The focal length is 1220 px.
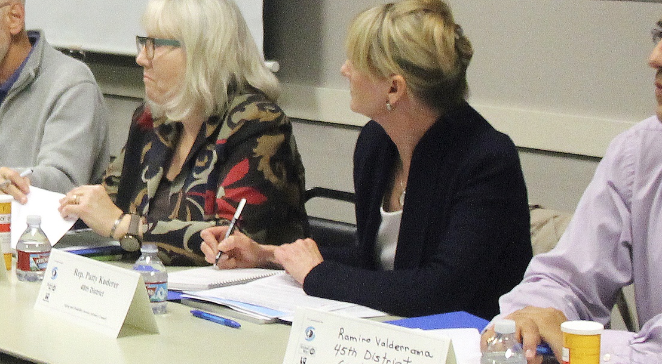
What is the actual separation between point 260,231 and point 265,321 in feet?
1.71

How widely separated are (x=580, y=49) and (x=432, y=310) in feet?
5.41

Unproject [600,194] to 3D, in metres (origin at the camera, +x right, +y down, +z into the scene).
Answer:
(0.46, 0.02, 2.11)

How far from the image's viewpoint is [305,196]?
2733 millimetres

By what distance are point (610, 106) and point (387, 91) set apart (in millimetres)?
1361

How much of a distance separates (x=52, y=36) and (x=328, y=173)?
150 cm

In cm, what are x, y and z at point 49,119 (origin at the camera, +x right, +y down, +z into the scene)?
(-74, -17, 322)

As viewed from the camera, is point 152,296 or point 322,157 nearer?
point 152,296

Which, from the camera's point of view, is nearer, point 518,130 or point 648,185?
point 648,185

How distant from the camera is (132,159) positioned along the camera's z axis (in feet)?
9.63

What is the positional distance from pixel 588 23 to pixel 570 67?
0.14 meters

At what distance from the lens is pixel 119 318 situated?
194cm

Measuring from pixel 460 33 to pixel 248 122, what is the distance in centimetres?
53

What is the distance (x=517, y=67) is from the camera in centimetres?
376

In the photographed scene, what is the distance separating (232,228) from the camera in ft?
8.18

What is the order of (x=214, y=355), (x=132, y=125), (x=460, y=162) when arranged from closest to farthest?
(x=214, y=355) < (x=460, y=162) < (x=132, y=125)

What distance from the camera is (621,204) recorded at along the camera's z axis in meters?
2.09

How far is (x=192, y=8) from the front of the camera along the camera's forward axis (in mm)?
2769

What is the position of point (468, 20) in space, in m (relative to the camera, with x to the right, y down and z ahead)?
(0.43, -0.51, 3.86)

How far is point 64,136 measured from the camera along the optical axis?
317 cm

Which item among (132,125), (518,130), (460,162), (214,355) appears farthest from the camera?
(518,130)

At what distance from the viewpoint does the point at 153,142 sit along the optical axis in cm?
288

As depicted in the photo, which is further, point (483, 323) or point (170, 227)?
point (170, 227)
